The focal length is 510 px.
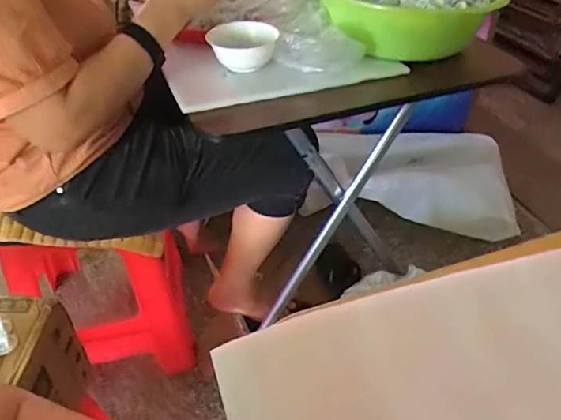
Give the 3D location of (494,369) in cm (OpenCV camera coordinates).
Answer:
(16.3, 12.2, 38.2)

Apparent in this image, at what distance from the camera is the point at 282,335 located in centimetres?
37.5

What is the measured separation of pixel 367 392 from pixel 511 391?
0.361 ft

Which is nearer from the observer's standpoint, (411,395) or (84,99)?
(411,395)

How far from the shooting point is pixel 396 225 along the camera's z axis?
154.5cm

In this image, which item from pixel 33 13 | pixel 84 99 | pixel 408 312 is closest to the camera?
pixel 408 312

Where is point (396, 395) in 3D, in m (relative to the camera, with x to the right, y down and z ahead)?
(0.088, 0.141, 0.382)

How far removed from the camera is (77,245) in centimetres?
90.6

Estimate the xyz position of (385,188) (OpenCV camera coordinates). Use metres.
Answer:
(0.303, -0.062, 1.443)

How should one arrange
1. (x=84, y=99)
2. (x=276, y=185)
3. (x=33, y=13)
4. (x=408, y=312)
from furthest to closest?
(x=276, y=185)
(x=84, y=99)
(x=33, y=13)
(x=408, y=312)

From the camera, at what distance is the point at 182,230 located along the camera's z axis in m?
1.349

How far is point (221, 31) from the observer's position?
0.816m

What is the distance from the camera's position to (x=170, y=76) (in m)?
0.799

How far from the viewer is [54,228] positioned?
855 millimetres

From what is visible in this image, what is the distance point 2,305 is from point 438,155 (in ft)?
4.477

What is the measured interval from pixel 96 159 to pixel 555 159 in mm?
2027

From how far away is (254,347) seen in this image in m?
0.373

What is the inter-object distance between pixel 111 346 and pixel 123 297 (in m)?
0.415

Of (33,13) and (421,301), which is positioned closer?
(421,301)

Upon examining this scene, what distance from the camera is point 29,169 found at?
2.480ft

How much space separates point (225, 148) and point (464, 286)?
482mm

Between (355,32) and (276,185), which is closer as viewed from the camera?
(355,32)

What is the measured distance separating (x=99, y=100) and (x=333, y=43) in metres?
0.364
